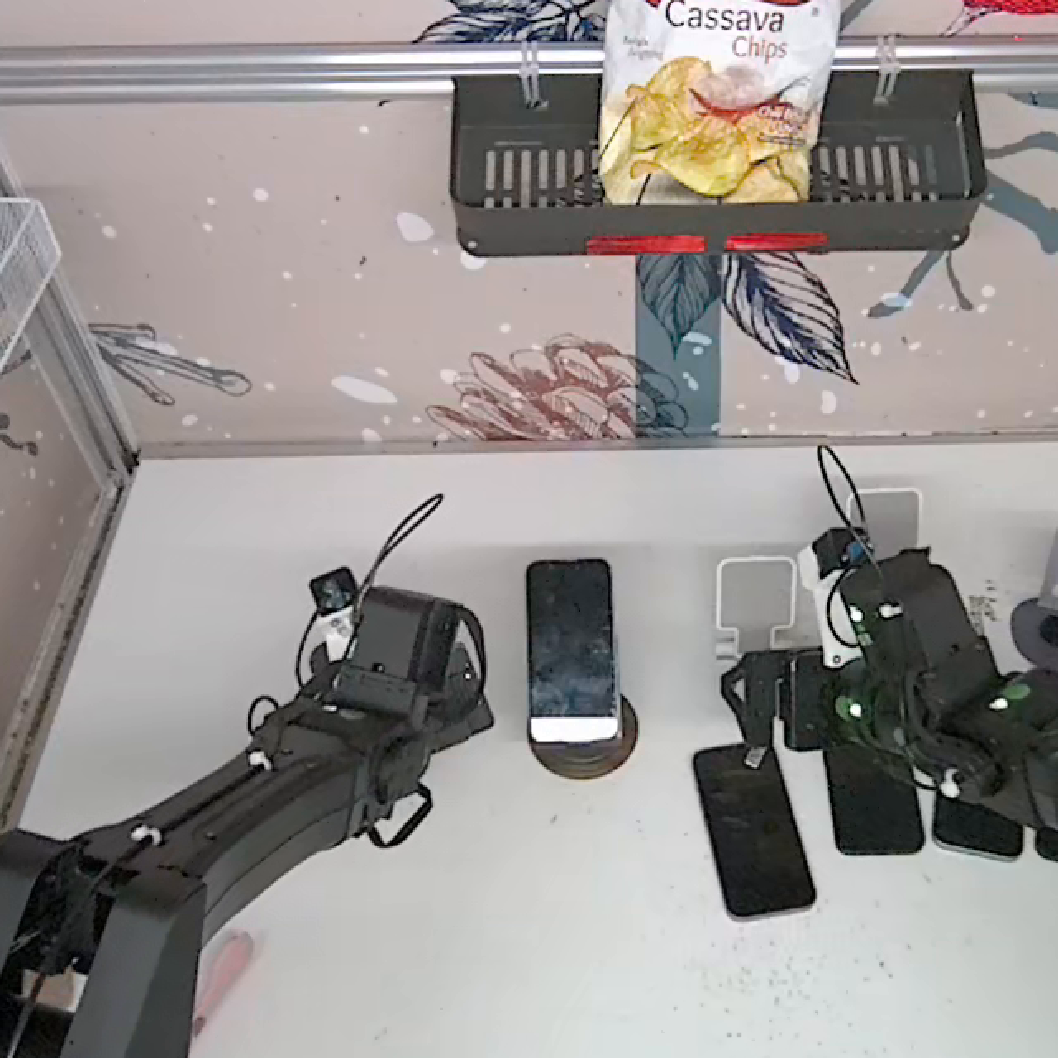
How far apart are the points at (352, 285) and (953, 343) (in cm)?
59.1
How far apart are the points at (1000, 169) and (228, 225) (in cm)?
69.0
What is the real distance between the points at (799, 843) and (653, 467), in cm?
46.1
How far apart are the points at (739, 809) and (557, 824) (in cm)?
14.6
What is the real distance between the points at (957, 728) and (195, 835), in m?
0.40
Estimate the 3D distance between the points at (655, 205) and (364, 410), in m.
0.47
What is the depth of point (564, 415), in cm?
125.6
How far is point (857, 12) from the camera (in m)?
0.95
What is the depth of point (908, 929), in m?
0.91
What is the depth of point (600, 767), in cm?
99.5
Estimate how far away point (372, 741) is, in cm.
67.3
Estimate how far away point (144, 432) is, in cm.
126.7
